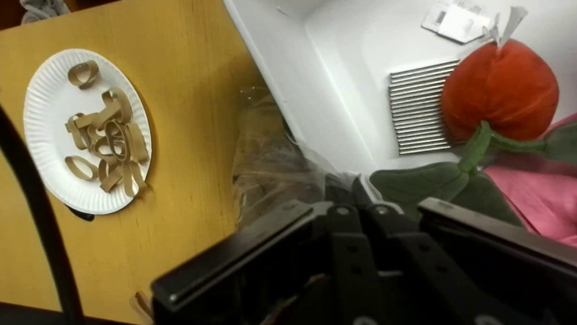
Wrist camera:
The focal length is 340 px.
Query: From the camera's point of view, which is nearer: the white plate at [48, 133] or the point at [175, 76]?
Result: the point at [175, 76]
Query: Checking: how far is the point at [168, 246] from my camera right now?
Result: 18.5 in
Query: In terms of distance to the camera, which is greater: the point at [3, 306] or the point at [457, 294]?
Result: the point at [3, 306]
Query: Let me know the depth of the point at [219, 269].
Result: 3.6 in
